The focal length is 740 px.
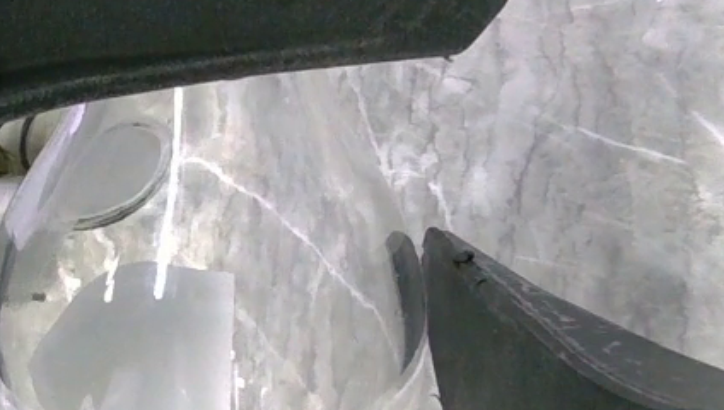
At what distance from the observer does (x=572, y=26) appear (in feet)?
0.82

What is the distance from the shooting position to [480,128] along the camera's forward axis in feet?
0.84

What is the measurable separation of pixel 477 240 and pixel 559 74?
5.9 cm

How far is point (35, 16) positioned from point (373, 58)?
0.162 feet

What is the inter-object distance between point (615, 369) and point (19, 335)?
93 millimetres

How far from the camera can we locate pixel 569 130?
9.47 inches

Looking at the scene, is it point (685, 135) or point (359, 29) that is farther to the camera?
point (685, 135)

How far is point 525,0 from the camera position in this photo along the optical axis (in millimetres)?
261

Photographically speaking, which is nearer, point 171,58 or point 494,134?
point 171,58

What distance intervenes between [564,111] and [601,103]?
11 mm

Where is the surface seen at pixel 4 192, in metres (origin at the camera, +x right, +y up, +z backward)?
(-0.148, 0.005, -0.286)

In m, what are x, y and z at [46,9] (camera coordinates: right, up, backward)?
(-0.040, 0.025, -0.087)

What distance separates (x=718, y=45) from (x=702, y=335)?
82mm

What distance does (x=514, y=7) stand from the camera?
263mm

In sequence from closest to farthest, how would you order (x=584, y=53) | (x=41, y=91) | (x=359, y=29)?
(x=41, y=91) < (x=359, y=29) < (x=584, y=53)

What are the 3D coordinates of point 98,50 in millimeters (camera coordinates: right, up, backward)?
(-35, 20, -93)

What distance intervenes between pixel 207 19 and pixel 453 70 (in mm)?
179

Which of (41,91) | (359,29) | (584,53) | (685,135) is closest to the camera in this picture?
(41,91)

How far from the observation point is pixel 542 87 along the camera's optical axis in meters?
0.25

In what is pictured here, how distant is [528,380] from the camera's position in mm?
98

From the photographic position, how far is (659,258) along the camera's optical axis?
21.8 cm

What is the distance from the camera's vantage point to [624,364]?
0.291 ft
